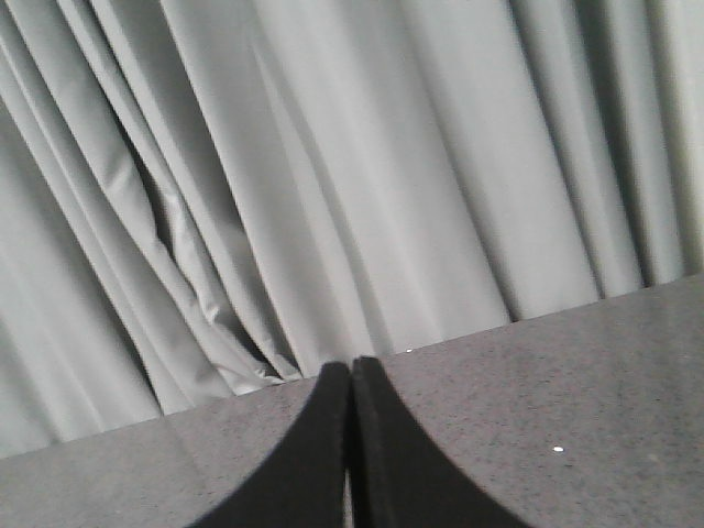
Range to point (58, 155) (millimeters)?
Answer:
672 mm
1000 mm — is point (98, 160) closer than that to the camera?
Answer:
Yes
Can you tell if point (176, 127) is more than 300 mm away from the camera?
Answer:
Yes
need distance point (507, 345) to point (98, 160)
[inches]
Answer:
21.6 in
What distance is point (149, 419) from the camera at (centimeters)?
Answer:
81.6 cm
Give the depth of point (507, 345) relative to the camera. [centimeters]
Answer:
64.3 cm
